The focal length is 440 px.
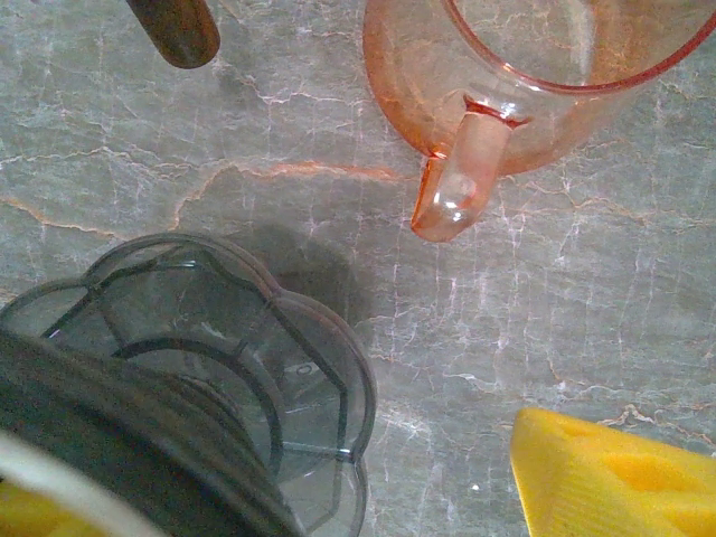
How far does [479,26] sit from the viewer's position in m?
0.18

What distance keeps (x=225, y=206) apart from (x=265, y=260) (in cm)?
3.0

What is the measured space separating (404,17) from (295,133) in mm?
64

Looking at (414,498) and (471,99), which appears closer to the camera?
(471,99)

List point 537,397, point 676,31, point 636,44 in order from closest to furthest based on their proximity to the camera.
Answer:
1. point 676,31
2. point 636,44
3. point 537,397

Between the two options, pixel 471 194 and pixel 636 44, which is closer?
pixel 471 194

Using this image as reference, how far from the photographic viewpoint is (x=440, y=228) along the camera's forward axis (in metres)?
0.13

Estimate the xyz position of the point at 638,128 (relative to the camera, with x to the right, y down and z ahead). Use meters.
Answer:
(0.118, -0.058, 0.185)

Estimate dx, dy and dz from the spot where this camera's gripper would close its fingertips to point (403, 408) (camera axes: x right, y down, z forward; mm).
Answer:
(19, 33, 112)

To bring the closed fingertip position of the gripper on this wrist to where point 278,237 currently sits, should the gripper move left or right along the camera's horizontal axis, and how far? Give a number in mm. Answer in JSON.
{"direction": "left", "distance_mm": 38}

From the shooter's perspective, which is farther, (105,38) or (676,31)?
(105,38)

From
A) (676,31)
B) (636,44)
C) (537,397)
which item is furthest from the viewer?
(537,397)

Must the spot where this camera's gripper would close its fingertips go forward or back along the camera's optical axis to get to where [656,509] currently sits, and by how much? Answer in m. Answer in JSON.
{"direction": "back", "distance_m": 0.037}

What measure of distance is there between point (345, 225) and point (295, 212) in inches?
0.89

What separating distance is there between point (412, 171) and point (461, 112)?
2.68 inches

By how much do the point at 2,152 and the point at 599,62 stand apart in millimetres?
260

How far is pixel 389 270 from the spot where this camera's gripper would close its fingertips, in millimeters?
109

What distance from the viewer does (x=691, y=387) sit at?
0.20m

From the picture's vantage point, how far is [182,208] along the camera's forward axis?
0.637ft

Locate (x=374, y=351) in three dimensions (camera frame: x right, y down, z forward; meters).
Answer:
(0.005, 0.040, 0.202)

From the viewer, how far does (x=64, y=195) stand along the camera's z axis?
194 millimetres

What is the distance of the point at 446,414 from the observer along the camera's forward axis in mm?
205

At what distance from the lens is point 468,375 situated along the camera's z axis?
20.2 cm

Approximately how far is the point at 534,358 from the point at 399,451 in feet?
0.25

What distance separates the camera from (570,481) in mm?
69

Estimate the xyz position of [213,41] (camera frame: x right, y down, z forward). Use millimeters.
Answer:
(-52, -77, 150)

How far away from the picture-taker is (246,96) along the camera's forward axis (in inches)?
7.35
